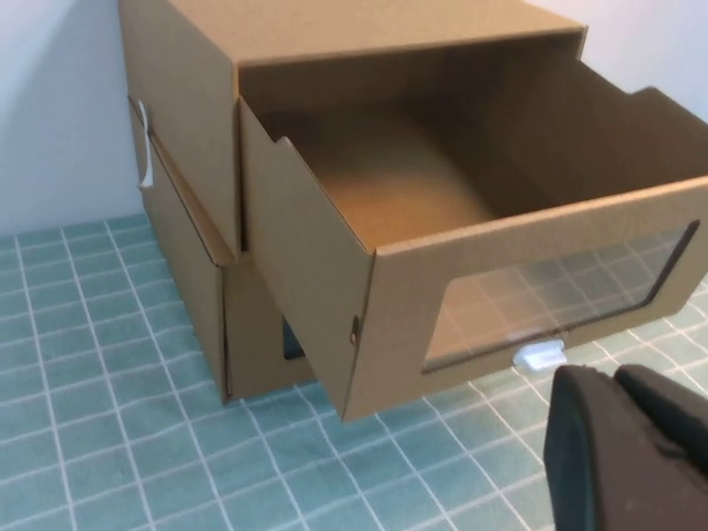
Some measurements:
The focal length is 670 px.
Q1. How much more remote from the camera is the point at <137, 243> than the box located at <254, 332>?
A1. 22.5cm

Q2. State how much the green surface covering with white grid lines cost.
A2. The photo doesn't show what the green covering cost, so I can't tell.

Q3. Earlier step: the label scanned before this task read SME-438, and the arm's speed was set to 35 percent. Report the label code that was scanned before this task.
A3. The scanned label code was SME-438.

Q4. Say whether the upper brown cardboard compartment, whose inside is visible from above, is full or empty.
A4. It is empty.

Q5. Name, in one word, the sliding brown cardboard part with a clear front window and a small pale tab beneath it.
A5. Drawer

